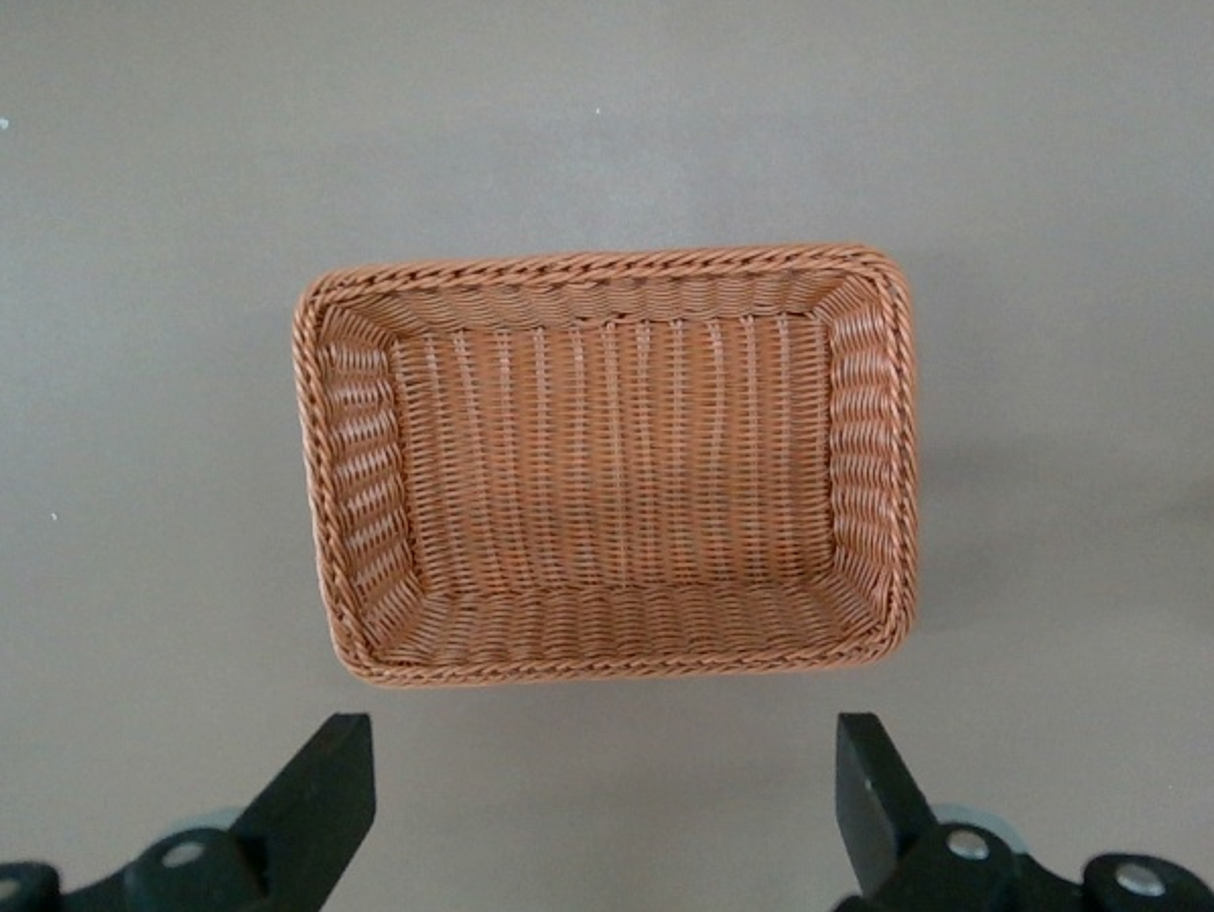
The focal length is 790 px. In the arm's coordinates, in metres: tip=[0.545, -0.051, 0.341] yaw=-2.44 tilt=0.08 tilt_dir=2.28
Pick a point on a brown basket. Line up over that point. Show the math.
Brown basket: pixel (612, 464)
Going straight down, the gripper lands at: (639, 442)
Offset right in the picture ~ -0.017 m
Offset up in the picture ~ -0.013 m
Picture right, in the arm's axes = (cos(yaw), sin(yaw)) = (cos(-2.44), sin(-2.44)) = (-0.764, -0.645)
Picture up, in the arm's axes = (-sin(yaw), cos(yaw)) = (0.645, -0.764)
Move = offset right * picture right + offset up * picture up = -0.017 * (-0.764, -0.645) + (-0.013) * (0.645, -0.764) = (0.005, 0.021) m
New position = tip + move = (0.545, -0.051) + (0.005, 0.021) = (0.550, -0.030) m
Length of the move = sqrt(0.005**2 + 0.021**2) = 0.022 m
Lined up to begin with (within 0.02 m)? 0.022 >= 0.02, so no
